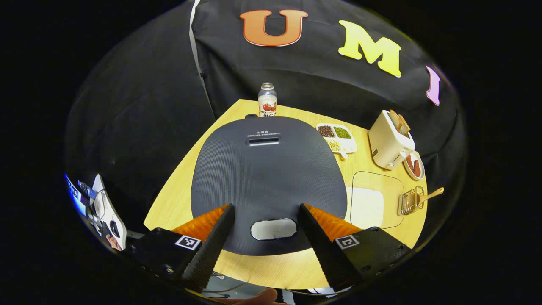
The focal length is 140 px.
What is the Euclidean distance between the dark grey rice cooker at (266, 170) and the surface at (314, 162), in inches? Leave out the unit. 2.7
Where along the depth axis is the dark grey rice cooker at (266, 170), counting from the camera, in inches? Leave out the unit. 7.0
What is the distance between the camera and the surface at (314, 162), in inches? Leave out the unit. 7.3
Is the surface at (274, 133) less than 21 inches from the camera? yep
